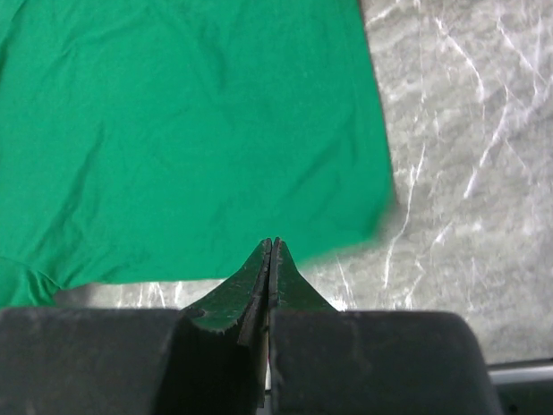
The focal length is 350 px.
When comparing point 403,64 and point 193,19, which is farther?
point 193,19

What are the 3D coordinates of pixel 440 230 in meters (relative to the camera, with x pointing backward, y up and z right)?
(-0.299, -0.020, 0.142)

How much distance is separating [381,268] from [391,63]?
187mm

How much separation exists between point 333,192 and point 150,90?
242 mm

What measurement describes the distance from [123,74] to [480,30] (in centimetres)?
37.7

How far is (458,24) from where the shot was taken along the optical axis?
29.5 cm

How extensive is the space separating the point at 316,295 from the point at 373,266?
24.7 centimetres

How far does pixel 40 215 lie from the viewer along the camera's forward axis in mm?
463

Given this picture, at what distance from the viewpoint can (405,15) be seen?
1.017 feet

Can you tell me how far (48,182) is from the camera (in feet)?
1.504

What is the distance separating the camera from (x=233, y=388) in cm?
6.1

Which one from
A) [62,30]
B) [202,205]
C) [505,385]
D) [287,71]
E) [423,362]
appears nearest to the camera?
[423,362]

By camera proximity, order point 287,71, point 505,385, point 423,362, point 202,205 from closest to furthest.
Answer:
point 423,362
point 505,385
point 287,71
point 202,205

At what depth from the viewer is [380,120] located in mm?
316

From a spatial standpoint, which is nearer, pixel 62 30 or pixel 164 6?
pixel 164 6

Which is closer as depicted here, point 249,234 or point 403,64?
point 403,64

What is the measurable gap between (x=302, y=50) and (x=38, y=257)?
1.373ft

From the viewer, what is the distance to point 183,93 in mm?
387

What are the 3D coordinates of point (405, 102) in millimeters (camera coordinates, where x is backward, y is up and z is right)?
(-310, 94, 116)

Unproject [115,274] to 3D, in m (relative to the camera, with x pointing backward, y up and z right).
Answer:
(-0.419, -0.079, -0.190)

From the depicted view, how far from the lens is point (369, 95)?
31.9 cm

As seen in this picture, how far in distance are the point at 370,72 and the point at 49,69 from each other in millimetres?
411

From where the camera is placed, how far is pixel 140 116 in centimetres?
40.8
